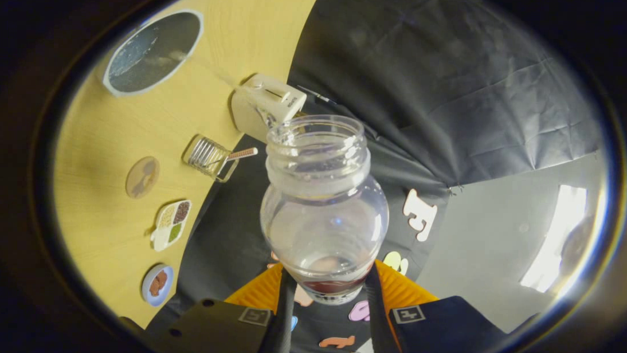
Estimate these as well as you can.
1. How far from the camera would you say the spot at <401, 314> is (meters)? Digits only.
0.055
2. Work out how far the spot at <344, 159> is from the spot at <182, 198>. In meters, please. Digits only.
0.498
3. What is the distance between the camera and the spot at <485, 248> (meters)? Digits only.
0.835
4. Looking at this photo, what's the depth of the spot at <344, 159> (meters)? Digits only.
0.061
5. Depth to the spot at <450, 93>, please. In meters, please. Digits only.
0.538
